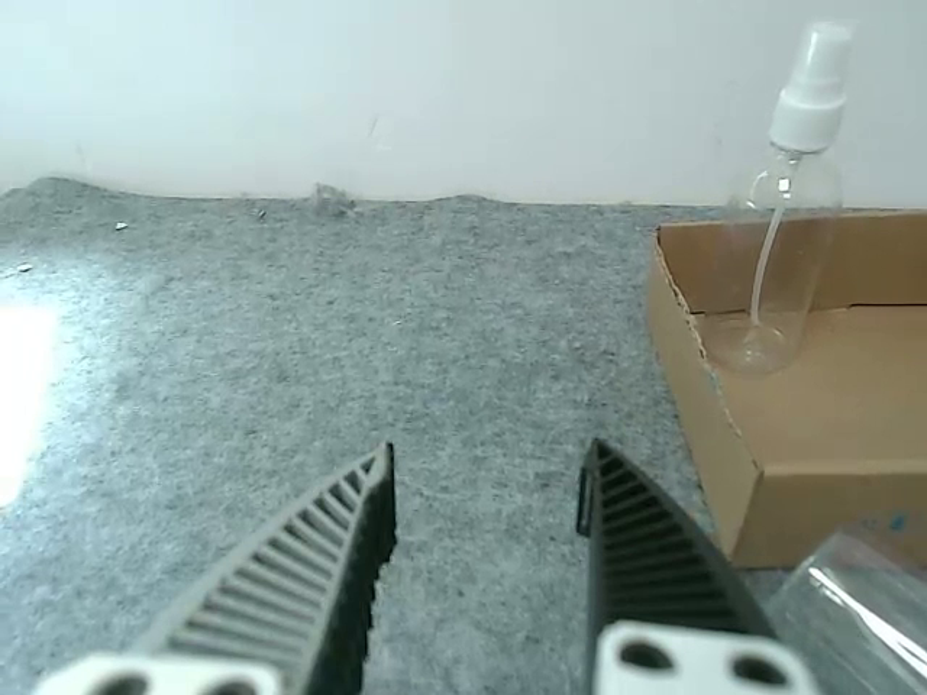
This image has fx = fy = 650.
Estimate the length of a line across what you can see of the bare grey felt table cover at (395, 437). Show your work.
True span ≈ 36.4 cm
Edges: (39, 437), (681, 437)
Span in pixels = 681 − 39 = 642 px
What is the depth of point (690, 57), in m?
0.481
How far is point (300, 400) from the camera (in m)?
0.390
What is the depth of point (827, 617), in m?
0.247
